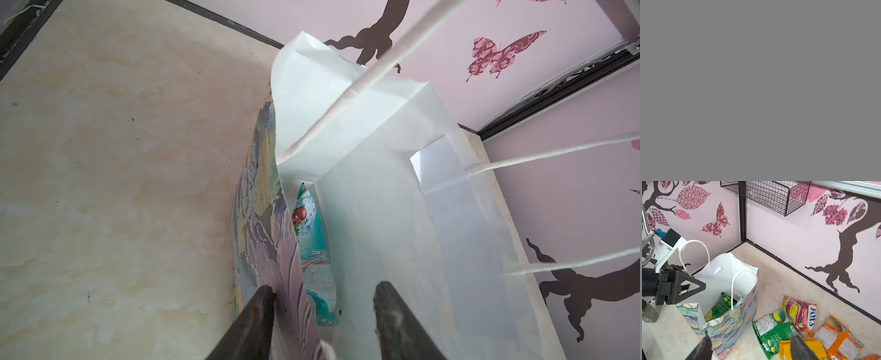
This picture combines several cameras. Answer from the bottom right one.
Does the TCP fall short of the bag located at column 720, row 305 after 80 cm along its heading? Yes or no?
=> no
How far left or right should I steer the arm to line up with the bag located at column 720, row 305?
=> 10.4 cm to the left
